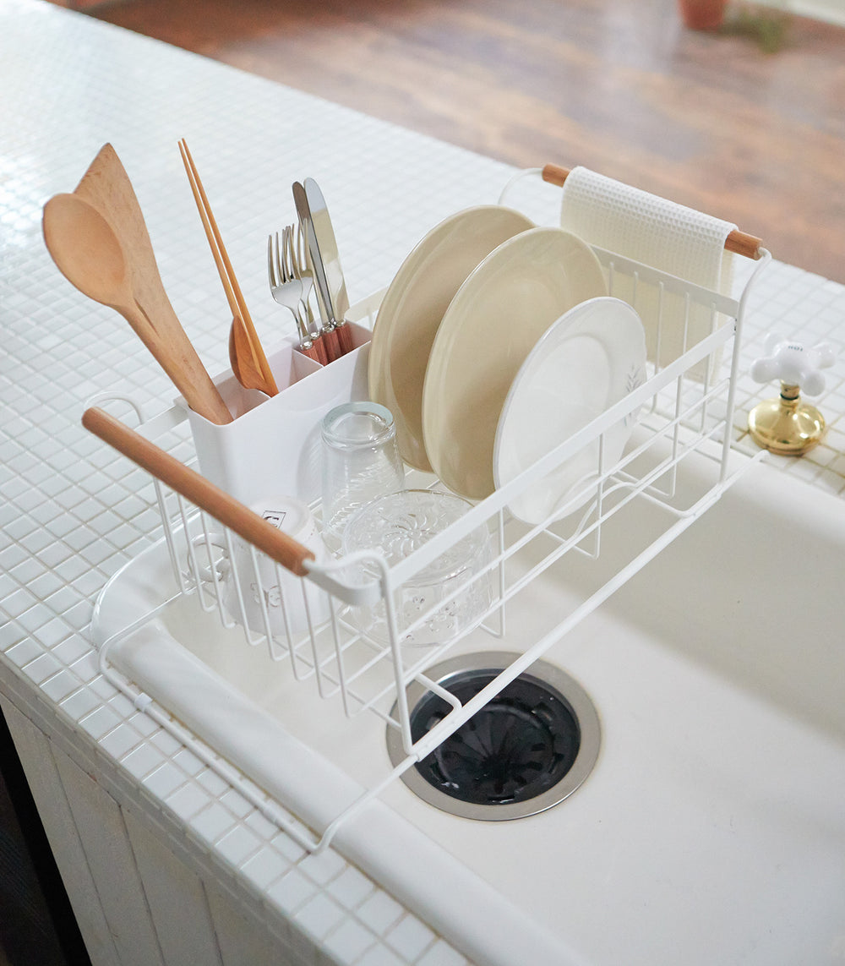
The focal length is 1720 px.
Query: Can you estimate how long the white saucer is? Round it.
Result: 18 centimetres.
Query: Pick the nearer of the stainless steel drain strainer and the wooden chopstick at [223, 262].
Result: The wooden chopstick.
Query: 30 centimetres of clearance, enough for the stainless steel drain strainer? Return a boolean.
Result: True
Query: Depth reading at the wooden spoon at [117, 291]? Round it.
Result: 111 centimetres.
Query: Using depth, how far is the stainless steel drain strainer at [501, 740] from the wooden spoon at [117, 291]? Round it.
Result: 51 centimetres.
